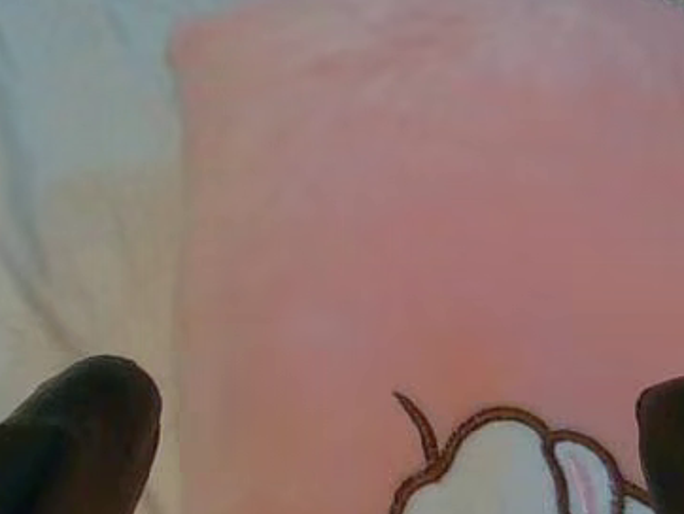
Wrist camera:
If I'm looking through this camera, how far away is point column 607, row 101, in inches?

8.7 in, roughly.

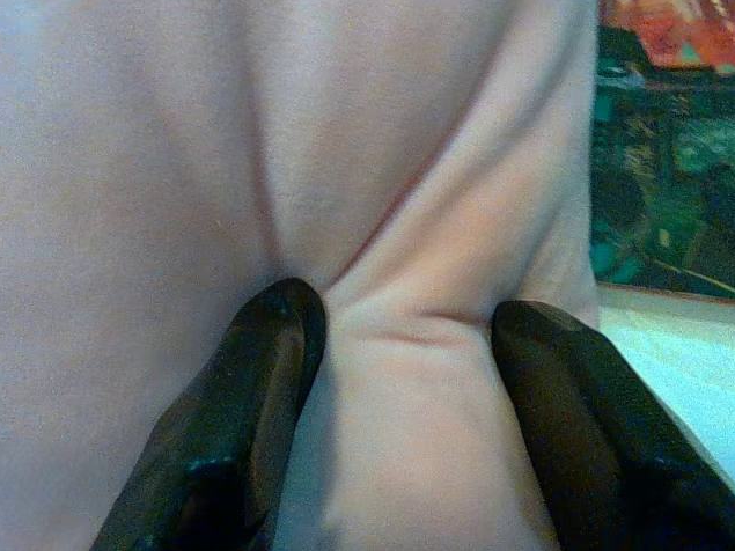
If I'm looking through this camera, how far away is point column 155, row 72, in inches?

2.9 in, roughly.

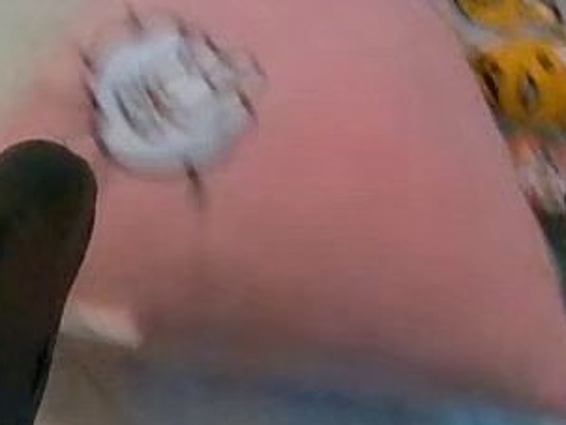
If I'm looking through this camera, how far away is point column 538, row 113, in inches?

21.7 in, roughly.

